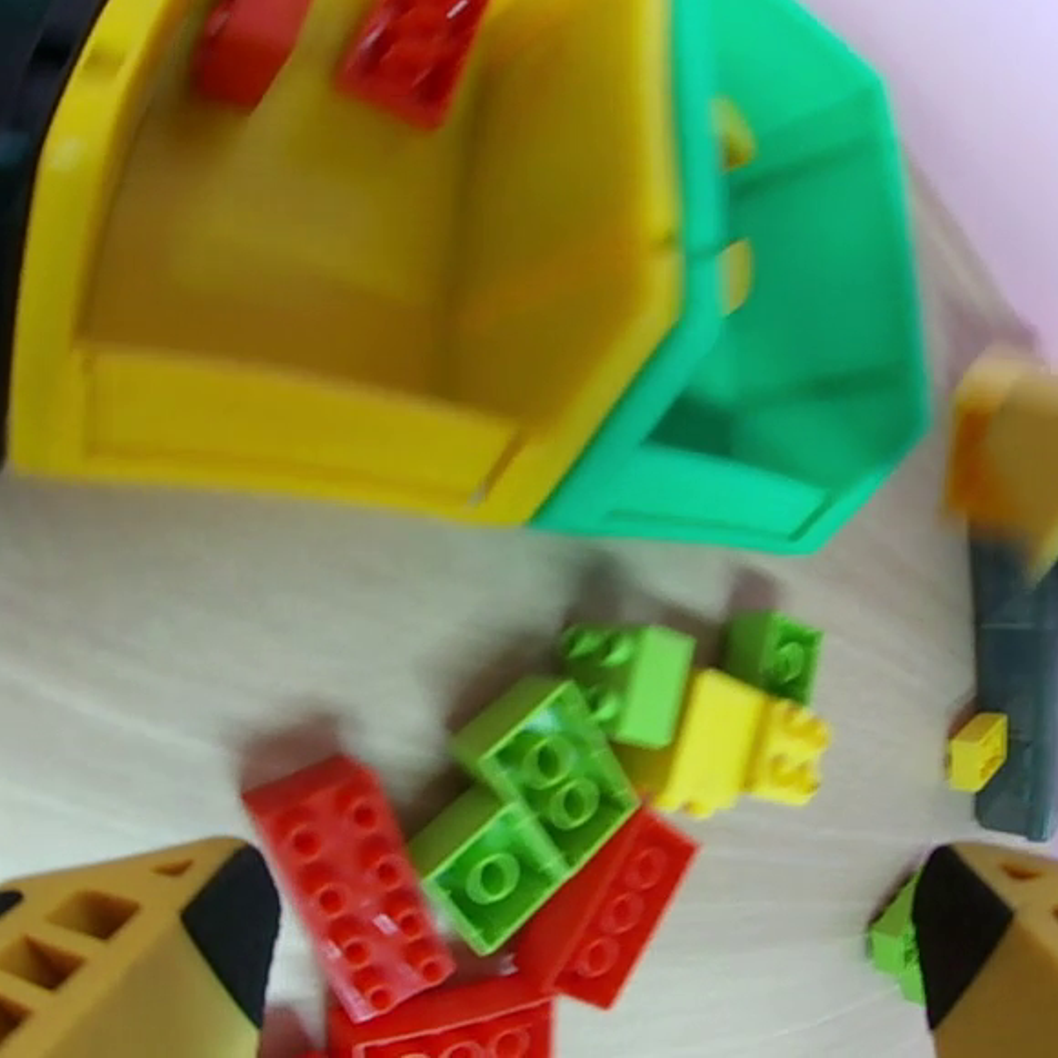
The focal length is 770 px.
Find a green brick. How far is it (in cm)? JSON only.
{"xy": [632, 670], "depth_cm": 20.5}
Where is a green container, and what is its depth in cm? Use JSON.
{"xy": [768, 416], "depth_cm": 26.7}
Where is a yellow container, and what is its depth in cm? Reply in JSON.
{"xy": [312, 298], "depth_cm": 17.9}
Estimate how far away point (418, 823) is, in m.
0.192
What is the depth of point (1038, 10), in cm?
28.7
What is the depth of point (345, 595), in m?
0.185
